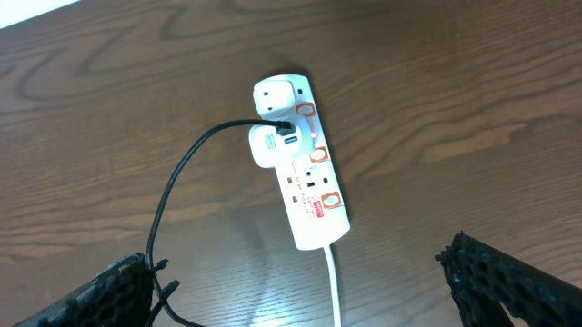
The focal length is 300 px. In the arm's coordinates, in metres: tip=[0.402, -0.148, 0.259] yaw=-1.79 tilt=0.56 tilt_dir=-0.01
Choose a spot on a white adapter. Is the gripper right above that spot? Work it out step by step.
White adapter: at (287, 150)
Going straight down, the gripper lands at: (316, 218)
Offset right in the picture ≈ -0.029 m
Offset up in the picture ≈ 0.072 m
Picture right, in the arm's axes = (cos(yaw), sin(yaw)) = (cos(-1.79), sin(-1.79)) = (-0.217, -0.976)
Picture up, in the arm's axes = (-sin(yaw), cos(yaw)) = (0.976, -0.217)
Move = offset right × picture right + offset up × picture up = -0.029 × (-0.217, -0.976) + 0.072 × (0.976, -0.217) = (0.077, 0.013) m
Goal = tip + move = (0.402, -0.148) + (0.077, 0.013) = (0.479, -0.135) m
Distance to move = √(0.077² + 0.013²) = 0.078 m
Lined up (within 0.02 m)? 0.078 ≥ 0.02, so no
